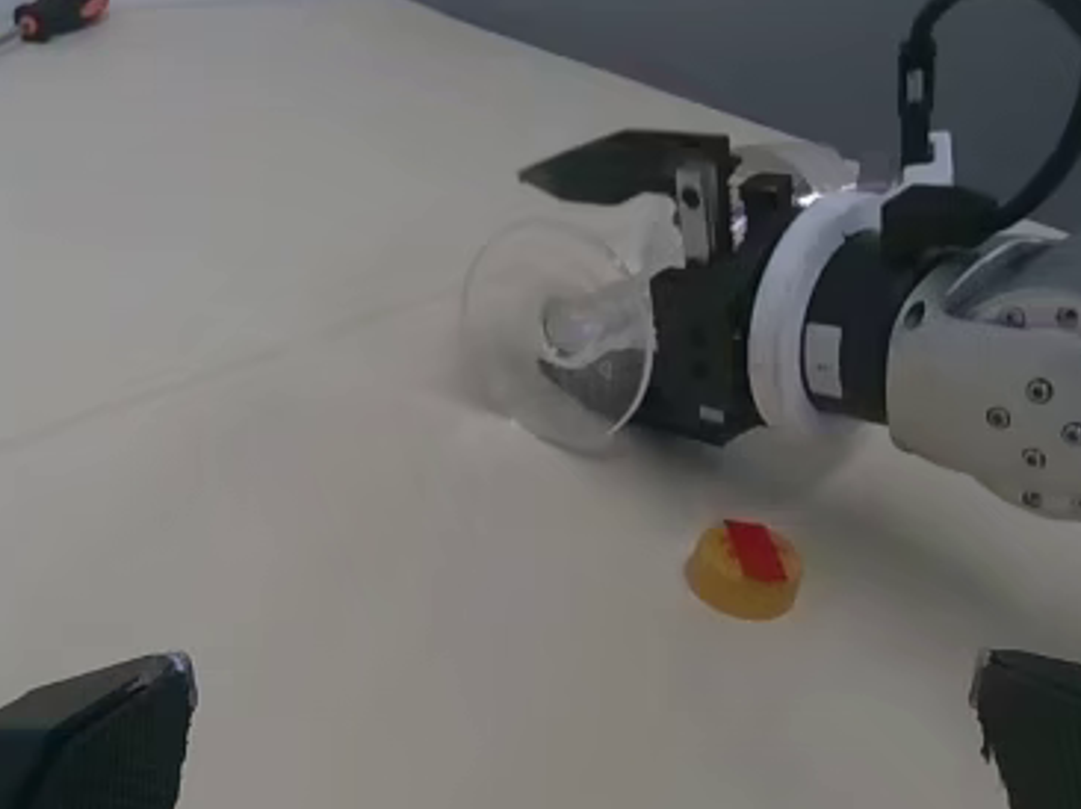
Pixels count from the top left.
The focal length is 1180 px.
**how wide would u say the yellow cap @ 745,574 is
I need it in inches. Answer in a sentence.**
The estimated width of the yellow cap @ 745,574 is 1.2 in.

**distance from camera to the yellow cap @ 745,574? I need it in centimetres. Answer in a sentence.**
The distance between the lens and the yellow cap @ 745,574 is 32.6 cm.

